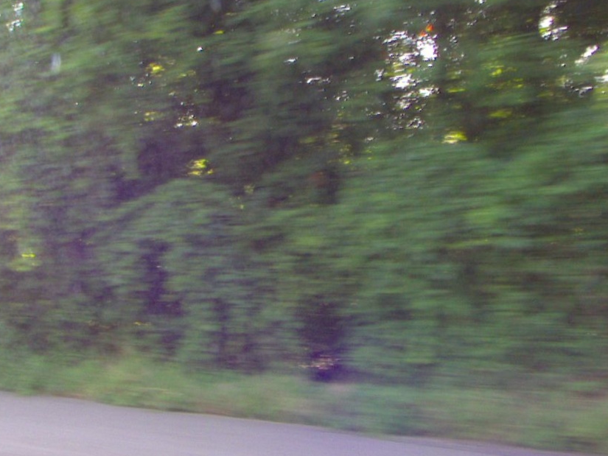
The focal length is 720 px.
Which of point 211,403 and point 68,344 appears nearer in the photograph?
point 211,403

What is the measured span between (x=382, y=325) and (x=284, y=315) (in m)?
1.20

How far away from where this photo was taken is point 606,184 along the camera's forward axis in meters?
7.14

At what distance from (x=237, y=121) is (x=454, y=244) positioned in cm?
425

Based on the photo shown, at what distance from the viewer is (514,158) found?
8535 mm

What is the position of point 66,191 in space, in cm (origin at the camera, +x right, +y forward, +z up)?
(-325, 959, 49)

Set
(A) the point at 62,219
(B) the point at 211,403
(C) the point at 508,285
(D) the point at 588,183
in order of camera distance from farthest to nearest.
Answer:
(A) the point at 62,219, (C) the point at 508,285, (B) the point at 211,403, (D) the point at 588,183

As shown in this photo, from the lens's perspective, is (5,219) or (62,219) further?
(62,219)

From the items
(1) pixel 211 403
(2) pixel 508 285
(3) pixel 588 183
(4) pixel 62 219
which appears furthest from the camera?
(4) pixel 62 219

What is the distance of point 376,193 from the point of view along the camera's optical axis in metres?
8.48

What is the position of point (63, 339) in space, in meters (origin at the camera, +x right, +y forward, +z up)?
(-3.48, 10.05, -1.55)

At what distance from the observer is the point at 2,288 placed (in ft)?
32.1

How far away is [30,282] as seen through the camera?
9.50m

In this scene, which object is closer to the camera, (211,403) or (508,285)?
(211,403)

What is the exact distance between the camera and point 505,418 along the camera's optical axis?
6.91 m

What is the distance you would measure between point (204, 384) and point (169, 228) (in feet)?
6.46

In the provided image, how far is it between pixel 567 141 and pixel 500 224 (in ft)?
3.59

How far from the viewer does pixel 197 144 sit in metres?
10.5

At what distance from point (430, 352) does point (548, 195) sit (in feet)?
6.34

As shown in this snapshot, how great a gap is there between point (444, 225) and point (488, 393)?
168 cm

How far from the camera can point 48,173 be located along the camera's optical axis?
9.27 metres

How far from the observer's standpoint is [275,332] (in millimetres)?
8963

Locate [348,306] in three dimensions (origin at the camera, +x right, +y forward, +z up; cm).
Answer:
(50, 865, -89)
